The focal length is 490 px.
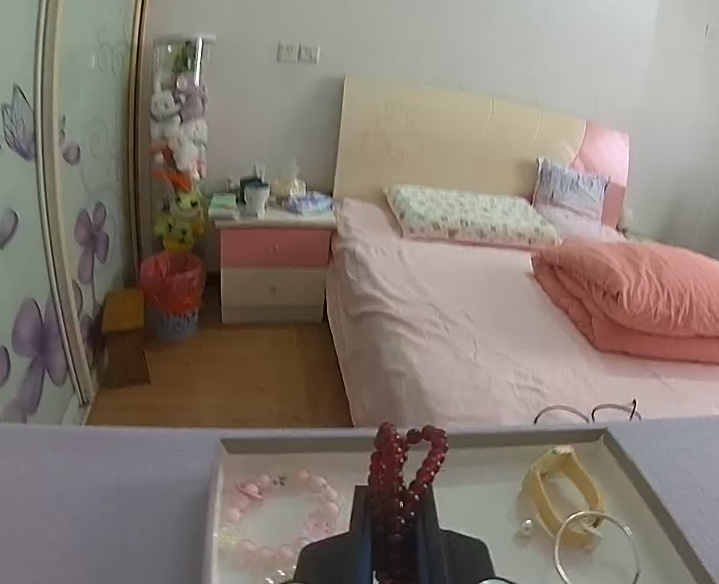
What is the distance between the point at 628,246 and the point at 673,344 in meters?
0.368

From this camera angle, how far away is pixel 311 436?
1.113 ft

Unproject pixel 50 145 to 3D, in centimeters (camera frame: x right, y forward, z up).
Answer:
(-83.0, 110.0, 43.4)

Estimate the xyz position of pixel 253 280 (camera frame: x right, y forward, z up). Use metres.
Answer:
(-0.421, 1.929, 0.053)

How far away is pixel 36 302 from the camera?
44.54 inches

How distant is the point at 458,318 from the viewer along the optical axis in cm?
128.9

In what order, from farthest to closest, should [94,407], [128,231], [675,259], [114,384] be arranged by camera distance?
[128,231], [114,384], [94,407], [675,259]

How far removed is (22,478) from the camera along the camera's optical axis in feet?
0.974

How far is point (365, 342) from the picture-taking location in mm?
1314

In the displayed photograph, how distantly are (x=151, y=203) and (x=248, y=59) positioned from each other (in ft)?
2.418

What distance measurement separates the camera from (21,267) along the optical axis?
40.87 inches

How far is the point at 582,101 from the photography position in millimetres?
2173

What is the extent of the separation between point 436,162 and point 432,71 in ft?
1.402

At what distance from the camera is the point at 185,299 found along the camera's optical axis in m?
1.781

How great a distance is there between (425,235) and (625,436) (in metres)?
1.412

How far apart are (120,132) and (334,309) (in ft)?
3.728

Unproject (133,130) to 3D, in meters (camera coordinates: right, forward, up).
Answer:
(-0.949, 1.850, 0.717)

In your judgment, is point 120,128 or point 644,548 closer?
point 644,548

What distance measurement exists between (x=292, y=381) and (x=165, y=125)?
1.113 m

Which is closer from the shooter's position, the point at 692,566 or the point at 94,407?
the point at 692,566

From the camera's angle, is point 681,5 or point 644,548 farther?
point 681,5

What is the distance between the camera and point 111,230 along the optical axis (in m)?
1.729

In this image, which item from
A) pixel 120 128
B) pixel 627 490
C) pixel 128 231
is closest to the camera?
pixel 627 490
